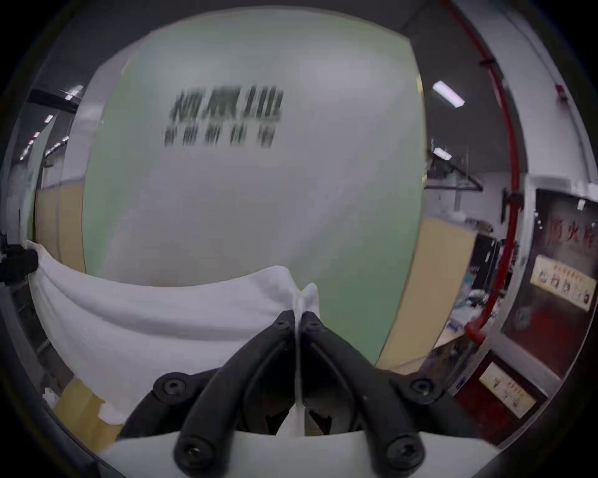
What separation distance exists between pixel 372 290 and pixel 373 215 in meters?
0.201

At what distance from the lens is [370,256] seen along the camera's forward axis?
0.427m

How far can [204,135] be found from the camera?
0.348 metres

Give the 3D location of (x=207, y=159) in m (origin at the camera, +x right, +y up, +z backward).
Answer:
(-0.219, 0.190, -0.359)

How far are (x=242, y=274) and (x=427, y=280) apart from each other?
1.939ft

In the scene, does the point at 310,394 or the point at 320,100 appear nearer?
the point at 310,394

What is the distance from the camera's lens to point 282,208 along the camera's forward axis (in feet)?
1.289

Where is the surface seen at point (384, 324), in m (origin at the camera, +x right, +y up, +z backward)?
(0.260, -0.262, -0.460)

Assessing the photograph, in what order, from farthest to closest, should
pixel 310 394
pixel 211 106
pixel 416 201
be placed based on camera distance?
pixel 416 201 > pixel 211 106 > pixel 310 394

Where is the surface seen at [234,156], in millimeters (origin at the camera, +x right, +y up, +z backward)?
(-150, 194, -365)

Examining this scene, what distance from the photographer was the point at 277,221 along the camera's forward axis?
39.6cm

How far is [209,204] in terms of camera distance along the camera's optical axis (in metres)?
0.374

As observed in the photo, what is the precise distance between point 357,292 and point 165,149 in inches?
25.14

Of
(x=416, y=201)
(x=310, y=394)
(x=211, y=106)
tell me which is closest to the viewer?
(x=310, y=394)

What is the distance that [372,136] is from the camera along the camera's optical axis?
38.4 centimetres

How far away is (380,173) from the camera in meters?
0.400

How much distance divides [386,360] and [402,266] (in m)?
0.418

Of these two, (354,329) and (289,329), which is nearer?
(289,329)

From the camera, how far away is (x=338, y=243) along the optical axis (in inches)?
16.33

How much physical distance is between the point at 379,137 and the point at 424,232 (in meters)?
0.319

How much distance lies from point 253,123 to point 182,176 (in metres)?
0.214

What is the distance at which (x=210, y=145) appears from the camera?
1.161 ft

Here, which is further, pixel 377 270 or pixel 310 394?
pixel 377 270
